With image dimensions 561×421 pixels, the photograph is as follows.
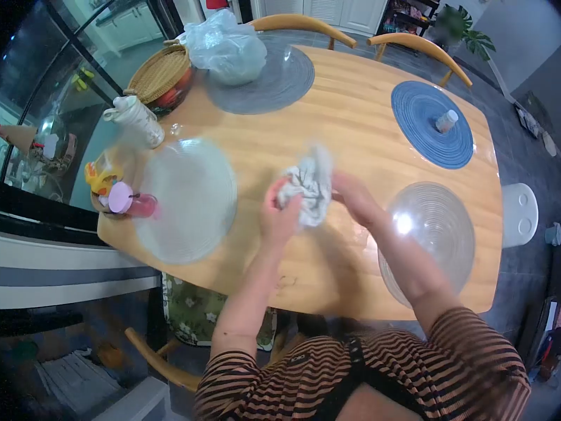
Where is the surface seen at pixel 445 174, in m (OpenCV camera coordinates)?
(0.476, -0.108, 0.491)

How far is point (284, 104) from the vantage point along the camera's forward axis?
55.6 cm

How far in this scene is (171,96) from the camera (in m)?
0.542

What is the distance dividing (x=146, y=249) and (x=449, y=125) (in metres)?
0.977

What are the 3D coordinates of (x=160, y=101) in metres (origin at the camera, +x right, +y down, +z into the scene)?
(-0.383, -0.341, 0.543)

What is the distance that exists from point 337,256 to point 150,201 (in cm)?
51.5

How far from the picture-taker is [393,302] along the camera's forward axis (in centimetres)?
43.5

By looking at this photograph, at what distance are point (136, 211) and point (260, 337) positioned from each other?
0.642 meters

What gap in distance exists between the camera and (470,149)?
0.504m

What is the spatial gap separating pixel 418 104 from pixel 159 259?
932 mm

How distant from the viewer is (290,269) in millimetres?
490

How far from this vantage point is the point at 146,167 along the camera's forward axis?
1.795 feet

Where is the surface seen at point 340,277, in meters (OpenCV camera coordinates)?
(0.141, 0.160, 0.484)

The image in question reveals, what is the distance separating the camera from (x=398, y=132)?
0.533 metres

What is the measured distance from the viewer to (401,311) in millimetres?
416

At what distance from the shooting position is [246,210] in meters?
0.508

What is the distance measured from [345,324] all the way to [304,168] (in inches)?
13.34

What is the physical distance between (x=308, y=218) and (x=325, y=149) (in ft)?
0.429
